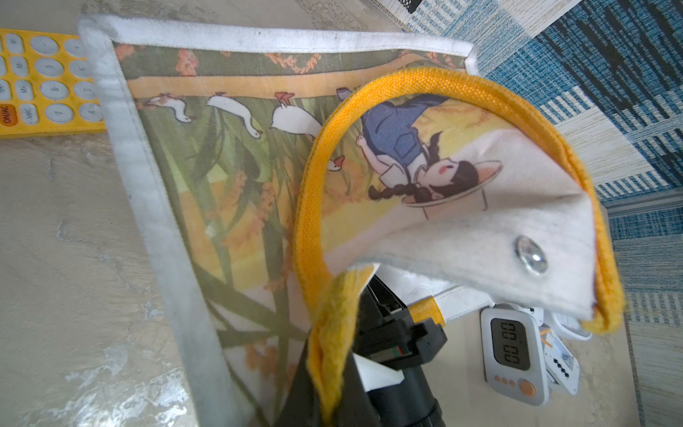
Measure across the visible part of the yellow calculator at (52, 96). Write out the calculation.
True size ≈ 8.8 cm
Edges: (52, 33), (52, 135)
Size in the image = 135 − 33 = 102 px
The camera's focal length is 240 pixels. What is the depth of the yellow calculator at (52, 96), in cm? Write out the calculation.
Distance from the camera = focal length × true size ÷ size in the image = 240 × 8.8 ÷ 102 = 20.7 cm
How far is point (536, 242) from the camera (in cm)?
7.1
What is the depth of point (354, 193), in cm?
15.5
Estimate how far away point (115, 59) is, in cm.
12.2
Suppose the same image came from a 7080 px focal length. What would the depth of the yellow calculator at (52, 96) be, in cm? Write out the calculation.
Distance from the camera = focal length × true size ÷ size in the image = 7080 × 8.8 ÷ 102 = 610.8 cm
